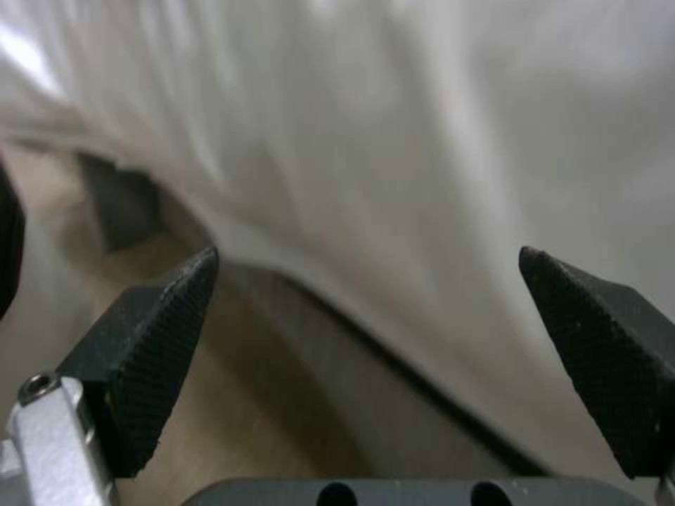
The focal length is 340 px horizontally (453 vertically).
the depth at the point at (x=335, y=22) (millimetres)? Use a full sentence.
Measured from the camera, the point at (x=335, y=22) is 222 mm away.

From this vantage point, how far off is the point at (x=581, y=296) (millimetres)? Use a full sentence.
Relative to the camera, the point at (x=581, y=296) sits at a depth of 92 mm.

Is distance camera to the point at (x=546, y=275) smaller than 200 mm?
Yes

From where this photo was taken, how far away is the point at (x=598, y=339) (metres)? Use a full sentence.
The point at (x=598, y=339) is at a depth of 0.086 m.

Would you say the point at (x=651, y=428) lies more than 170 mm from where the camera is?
No

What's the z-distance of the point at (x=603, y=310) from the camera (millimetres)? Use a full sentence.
In camera coordinates, the point at (x=603, y=310) has a depth of 84 mm.

